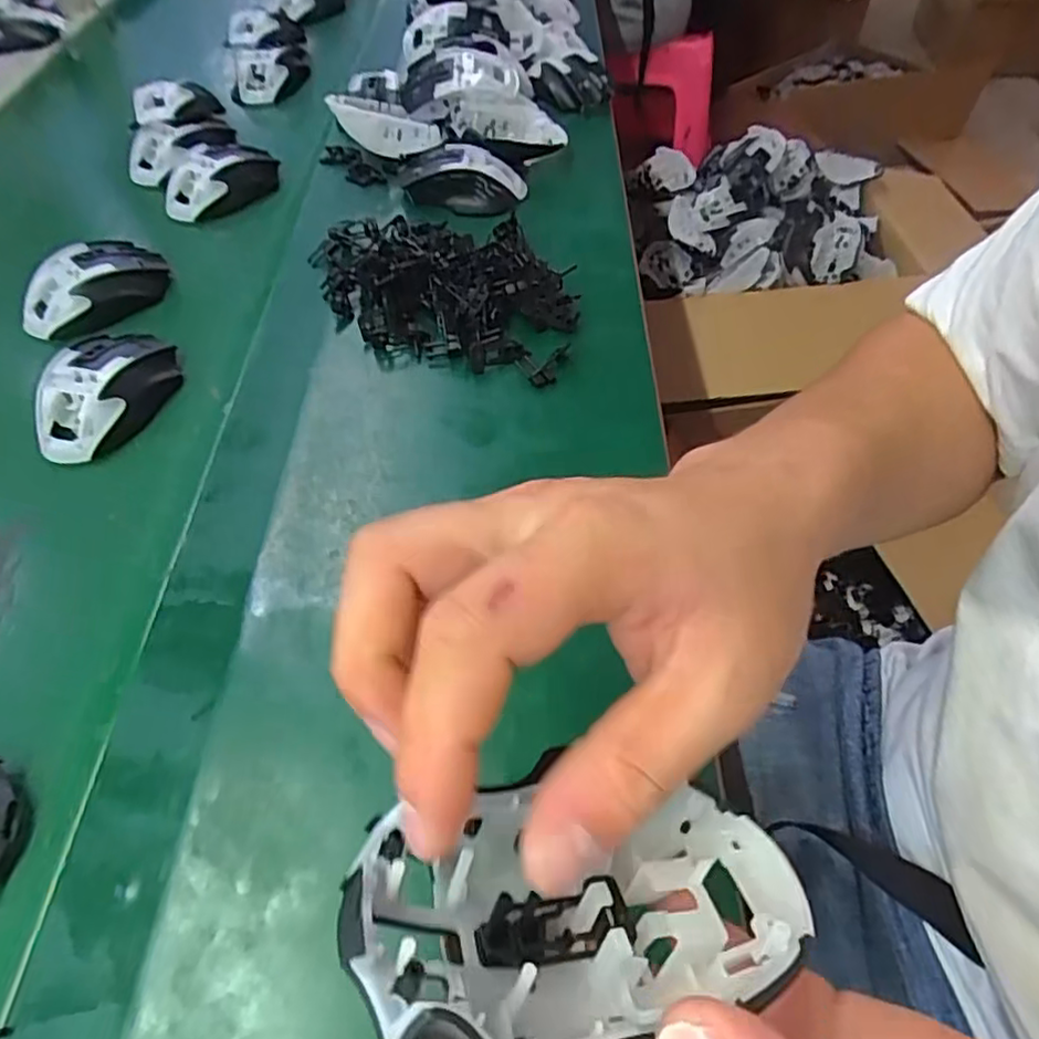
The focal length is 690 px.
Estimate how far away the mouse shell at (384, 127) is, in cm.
65.0
